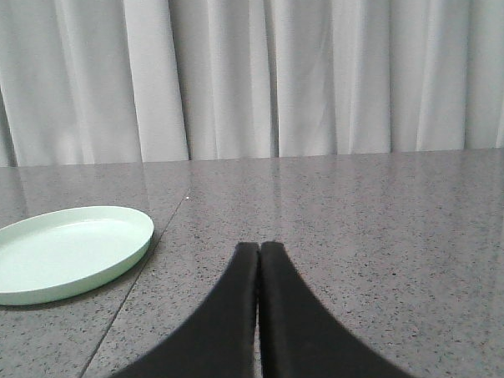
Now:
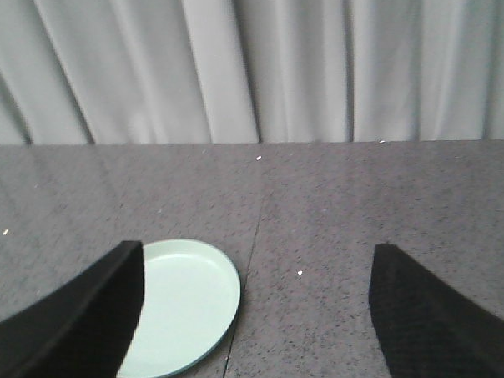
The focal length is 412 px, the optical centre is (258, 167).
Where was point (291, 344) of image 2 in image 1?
[204, 268]
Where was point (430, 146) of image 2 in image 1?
[346, 155]
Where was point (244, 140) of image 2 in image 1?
[174, 159]
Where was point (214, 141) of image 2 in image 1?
[143, 160]
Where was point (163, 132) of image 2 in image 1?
[92, 153]
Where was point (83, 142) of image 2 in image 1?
[5, 165]
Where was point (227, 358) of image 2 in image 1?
[133, 283]
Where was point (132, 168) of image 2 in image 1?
[54, 180]
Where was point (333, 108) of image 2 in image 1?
[258, 127]
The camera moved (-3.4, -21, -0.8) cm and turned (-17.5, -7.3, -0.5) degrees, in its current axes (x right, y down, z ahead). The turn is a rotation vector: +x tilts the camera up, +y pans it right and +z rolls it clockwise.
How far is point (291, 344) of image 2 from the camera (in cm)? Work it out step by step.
Same point in image 1: (204, 268)
Lens distortion: small
With the camera's turn undone = (204, 268) rotated by (17.5, 7.3, 0.5) degrees = (258, 139)
Parallax in y = 139 - 344 = -205 px
Pixels from centre = 139 - 167 = -28 px
Depth = (focal length × move down - pixels from centre × move ahead) / parallax = (412 × (-21) - (-28) × (-0.8)) / (-205) = (-8652 - 22.4) / (-205) = -8674.4 / (-205) = 42.3 cm
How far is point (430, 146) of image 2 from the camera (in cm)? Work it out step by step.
Same point in image 1: (346, 155)
Lens distortion: small
With the camera's turn undone = (346, 155) rotated by (17.5, 7.3, 0.5) degrees = (411, 22)
Parallax in y = 22 - 146 = -124 px
Pixels from centre = 22 - 167 = -145 px
Depth = (focal length × move down - pixels from centre × move ahead) / parallax = (412 × (-21) - (-145) × (-0.8)) / (-124) = (-8652 - 116) / (-124) = -8768 / (-124) = 70.7 cm
